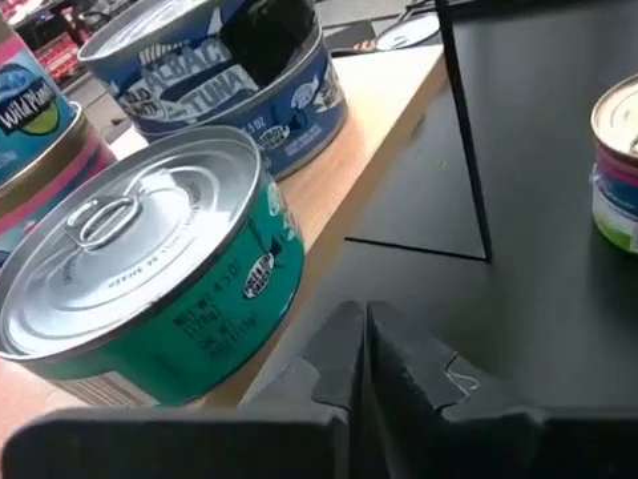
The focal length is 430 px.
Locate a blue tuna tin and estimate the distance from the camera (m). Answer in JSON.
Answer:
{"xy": [229, 80], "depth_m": 0.138}

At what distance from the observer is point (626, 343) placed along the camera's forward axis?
0.704 ft

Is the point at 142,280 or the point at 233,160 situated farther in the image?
the point at 233,160

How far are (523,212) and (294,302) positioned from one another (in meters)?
0.232

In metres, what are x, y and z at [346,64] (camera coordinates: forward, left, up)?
(0.213, -0.014, 0.087)

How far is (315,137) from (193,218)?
68 mm

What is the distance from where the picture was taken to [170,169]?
0.136 m

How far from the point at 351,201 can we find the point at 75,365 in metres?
0.093

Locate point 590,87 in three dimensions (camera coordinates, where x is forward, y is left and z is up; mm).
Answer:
(364, -233, 131)

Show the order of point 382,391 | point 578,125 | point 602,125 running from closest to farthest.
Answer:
point 382,391 → point 602,125 → point 578,125

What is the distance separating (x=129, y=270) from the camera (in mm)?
106

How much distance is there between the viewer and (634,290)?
0.758ft

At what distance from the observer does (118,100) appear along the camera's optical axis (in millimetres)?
150

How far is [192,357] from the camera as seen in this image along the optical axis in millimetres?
101

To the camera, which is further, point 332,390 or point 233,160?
point 233,160

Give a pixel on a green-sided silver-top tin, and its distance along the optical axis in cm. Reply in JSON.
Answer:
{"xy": [149, 278], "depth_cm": 9.9}

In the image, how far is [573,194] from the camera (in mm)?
293

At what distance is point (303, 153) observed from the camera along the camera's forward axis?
0.159 m

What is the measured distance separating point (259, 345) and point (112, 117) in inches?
157.18
